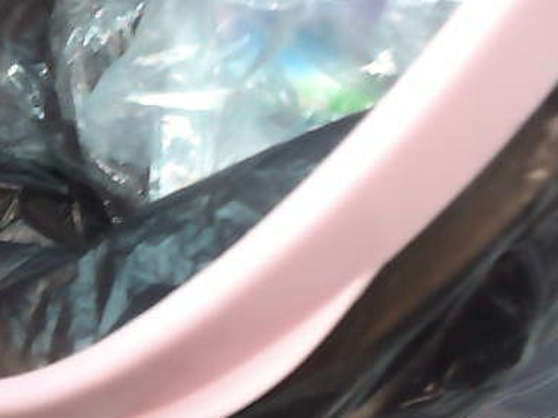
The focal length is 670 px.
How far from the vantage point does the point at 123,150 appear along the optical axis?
0.191 meters

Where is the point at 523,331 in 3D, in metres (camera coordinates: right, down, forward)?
(0.042, 0.021, 0.120)

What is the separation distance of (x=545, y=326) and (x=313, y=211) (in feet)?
0.203

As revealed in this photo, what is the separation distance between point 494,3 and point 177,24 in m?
0.095

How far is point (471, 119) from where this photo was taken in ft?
0.263

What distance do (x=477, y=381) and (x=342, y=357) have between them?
39 mm

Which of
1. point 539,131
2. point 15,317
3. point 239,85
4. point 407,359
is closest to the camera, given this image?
point 539,131

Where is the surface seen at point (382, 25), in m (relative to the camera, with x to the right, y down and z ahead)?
(0.022, -0.038, 0.140)

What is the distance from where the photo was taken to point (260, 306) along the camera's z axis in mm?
90

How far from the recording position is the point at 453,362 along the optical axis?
0.387 feet

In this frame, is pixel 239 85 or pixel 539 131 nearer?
pixel 539 131

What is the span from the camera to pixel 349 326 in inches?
3.66

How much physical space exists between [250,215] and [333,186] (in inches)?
1.50

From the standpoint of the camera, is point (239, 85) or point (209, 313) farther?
point (239, 85)

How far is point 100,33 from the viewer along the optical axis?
0.210m

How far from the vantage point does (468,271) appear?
9.2cm

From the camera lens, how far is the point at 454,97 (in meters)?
0.079
